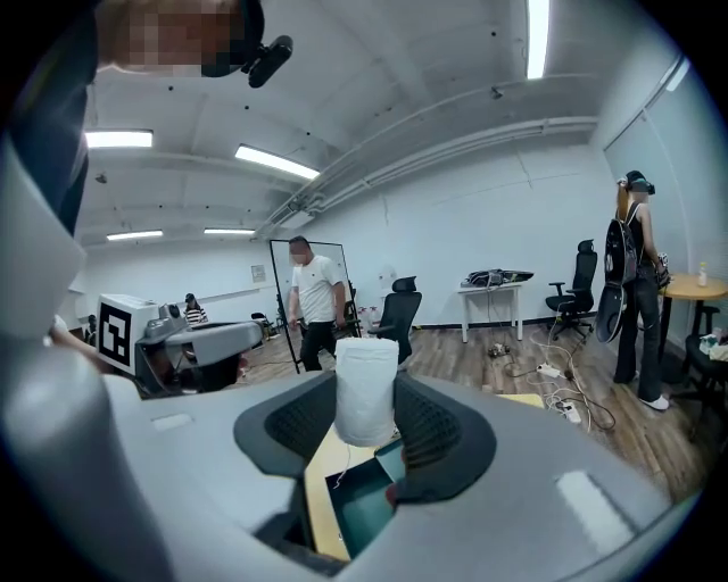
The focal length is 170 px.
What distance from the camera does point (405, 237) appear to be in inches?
111.14

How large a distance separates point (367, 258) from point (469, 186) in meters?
2.133

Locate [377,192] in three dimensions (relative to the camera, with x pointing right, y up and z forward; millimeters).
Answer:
(201, 1805, 2985)

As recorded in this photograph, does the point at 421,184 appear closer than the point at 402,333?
No

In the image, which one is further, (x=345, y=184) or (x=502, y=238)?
(x=345, y=184)

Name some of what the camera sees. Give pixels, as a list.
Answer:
- green box (367, 501)

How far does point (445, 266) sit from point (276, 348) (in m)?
3.553

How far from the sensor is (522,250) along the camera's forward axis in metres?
1.853

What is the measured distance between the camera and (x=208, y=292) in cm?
375.7

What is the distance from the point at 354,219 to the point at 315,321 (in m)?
2.496

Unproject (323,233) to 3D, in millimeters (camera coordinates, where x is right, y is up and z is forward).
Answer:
(-1018, 1305, 3916)

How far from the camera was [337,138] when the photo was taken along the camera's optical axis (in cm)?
221.3

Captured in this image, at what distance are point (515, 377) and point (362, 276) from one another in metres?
2.917

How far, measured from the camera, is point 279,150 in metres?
2.215

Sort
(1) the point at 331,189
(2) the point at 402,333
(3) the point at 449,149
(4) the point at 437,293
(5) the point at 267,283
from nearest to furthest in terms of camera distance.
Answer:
1. (2) the point at 402,333
2. (3) the point at 449,149
3. (4) the point at 437,293
4. (1) the point at 331,189
5. (5) the point at 267,283

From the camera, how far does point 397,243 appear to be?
2.929m

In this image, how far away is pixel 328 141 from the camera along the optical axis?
2.236 meters

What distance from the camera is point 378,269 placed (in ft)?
10.597
